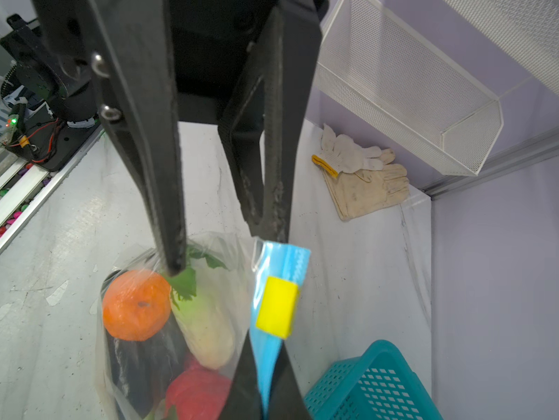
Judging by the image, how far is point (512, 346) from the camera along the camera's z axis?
0.430 metres

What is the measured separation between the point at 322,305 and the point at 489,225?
0.408m

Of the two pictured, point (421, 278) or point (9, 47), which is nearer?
point (9, 47)

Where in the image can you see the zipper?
(287, 261)

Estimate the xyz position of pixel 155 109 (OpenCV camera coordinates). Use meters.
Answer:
(-0.032, -0.024, 0.058)

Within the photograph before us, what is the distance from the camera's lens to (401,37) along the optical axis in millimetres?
398

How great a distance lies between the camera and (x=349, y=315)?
44.5 centimetres

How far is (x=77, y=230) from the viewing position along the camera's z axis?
0.304 metres

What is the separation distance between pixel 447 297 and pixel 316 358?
34.5 centimetres

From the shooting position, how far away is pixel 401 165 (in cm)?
64.1

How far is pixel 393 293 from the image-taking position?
505 mm

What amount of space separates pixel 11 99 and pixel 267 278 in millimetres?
496

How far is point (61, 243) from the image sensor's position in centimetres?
29.2

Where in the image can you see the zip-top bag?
[234, 261]

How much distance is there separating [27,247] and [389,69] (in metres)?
0.617

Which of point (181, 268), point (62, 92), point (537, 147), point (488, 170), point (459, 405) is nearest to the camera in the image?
point (181, 268)

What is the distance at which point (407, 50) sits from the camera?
411 millimetres

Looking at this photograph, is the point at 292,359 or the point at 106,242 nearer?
the point at 106,242

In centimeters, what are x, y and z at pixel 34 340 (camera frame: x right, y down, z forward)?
(-28.7, 14.3, 25.6)
